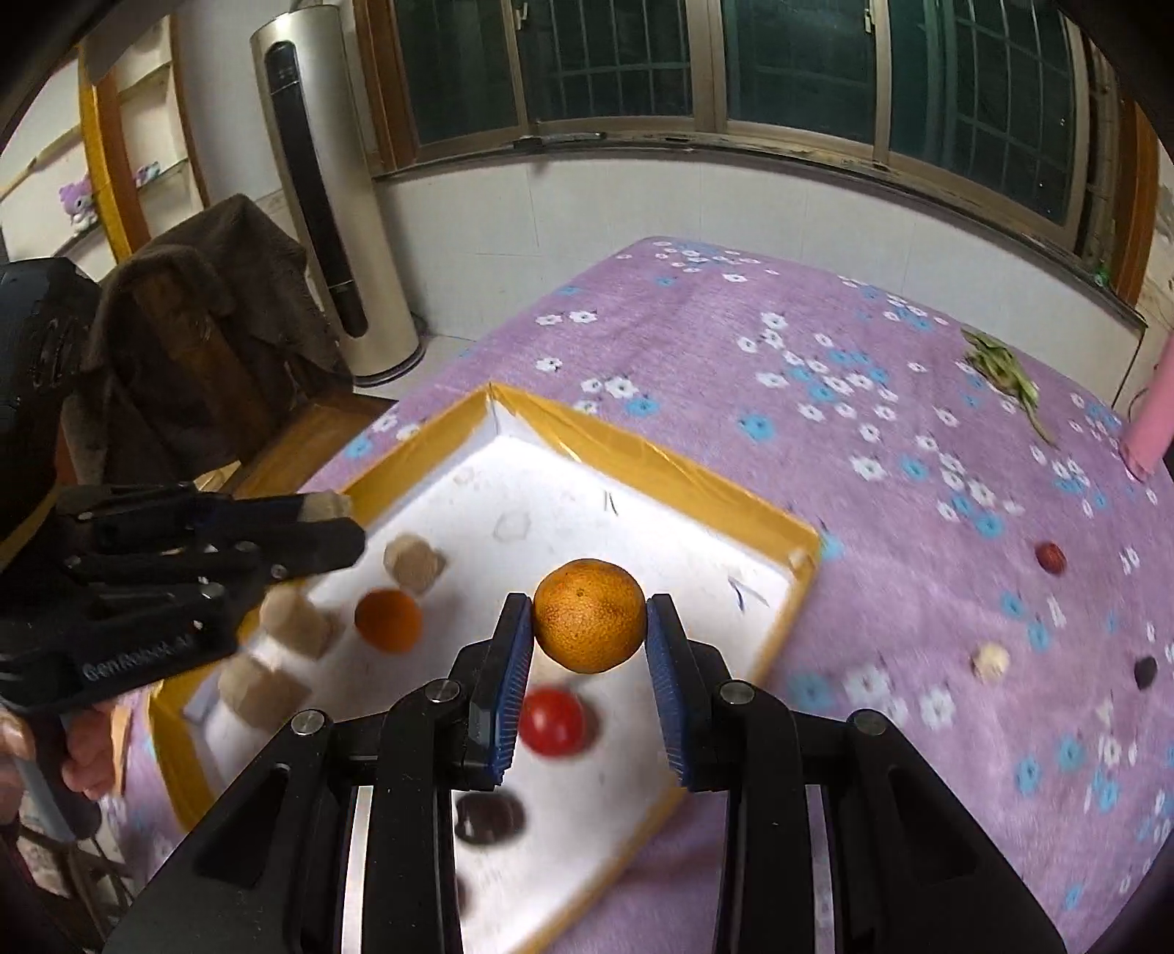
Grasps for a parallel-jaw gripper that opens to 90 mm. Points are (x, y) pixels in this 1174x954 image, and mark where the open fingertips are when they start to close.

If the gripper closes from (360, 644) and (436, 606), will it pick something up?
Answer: Yes

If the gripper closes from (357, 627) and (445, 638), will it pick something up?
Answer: Yes

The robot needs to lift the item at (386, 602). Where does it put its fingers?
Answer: [[365, 668], [436, 596]]

